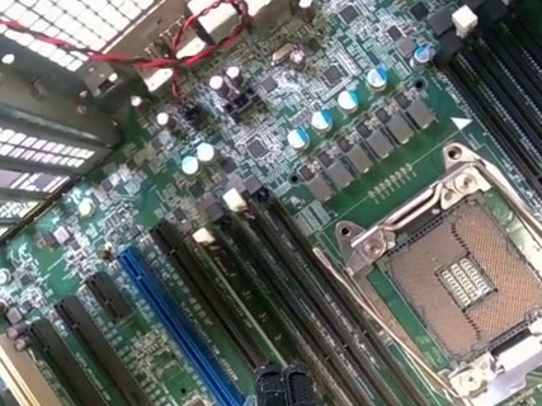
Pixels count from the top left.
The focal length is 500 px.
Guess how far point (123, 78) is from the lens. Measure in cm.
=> 22.6 cm
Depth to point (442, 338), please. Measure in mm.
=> 214 mm
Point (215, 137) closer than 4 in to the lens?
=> no
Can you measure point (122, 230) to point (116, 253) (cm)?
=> 1.2 cm
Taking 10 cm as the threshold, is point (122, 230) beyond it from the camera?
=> yes
